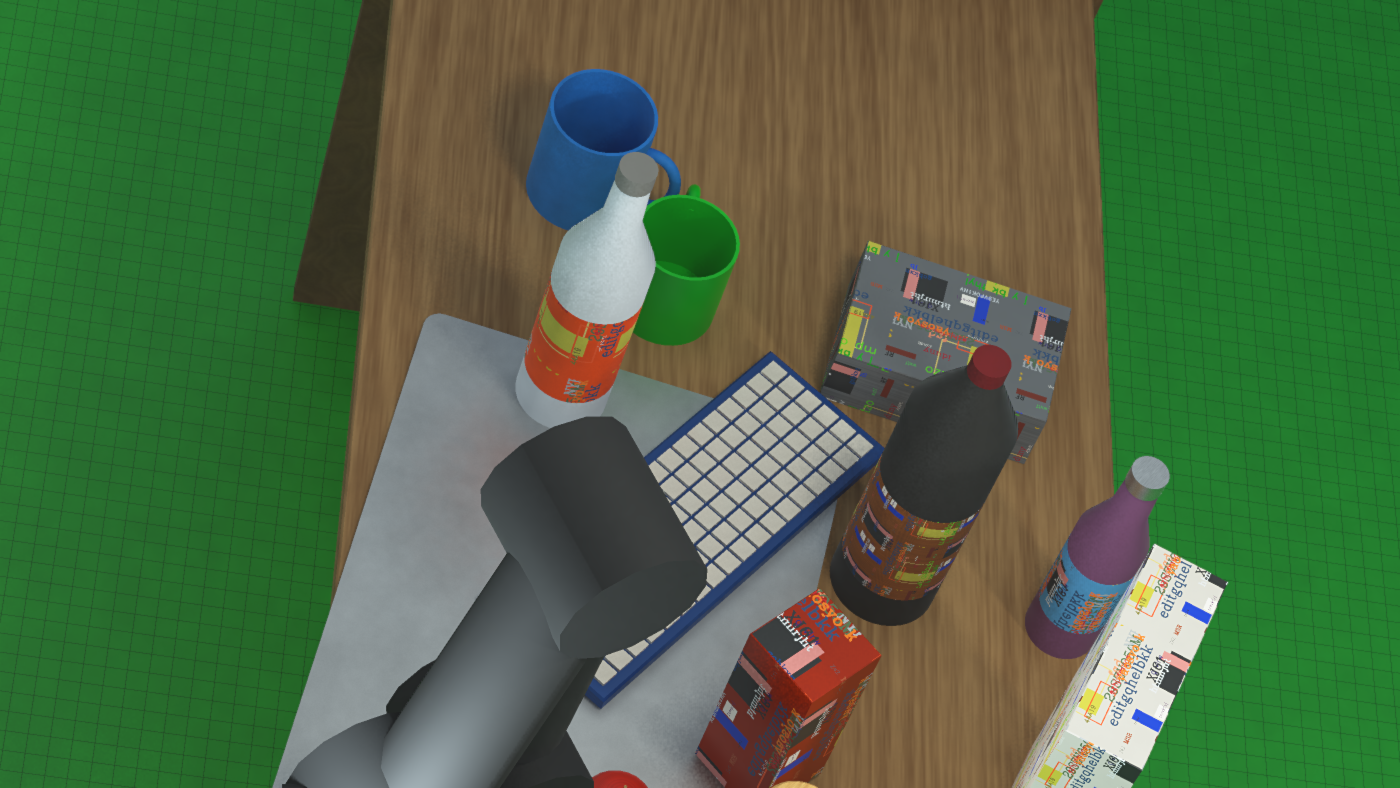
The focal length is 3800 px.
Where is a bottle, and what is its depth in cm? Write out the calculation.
Pixel: (926, 491)
Opposite edges: (880, 458), (981, 508)
Size in the image = √((981 − 880)² + (508 − 458)²) = 113 px
Real size ≈ 8.7 cm
Distance = focal length × real size / size in the image = 3800 × 8.7 / 113 = 292.6 cm
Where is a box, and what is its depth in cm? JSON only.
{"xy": [938, 332], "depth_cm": 314.2}
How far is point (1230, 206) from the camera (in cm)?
427.3
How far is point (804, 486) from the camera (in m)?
3.08
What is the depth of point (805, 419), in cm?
312.1
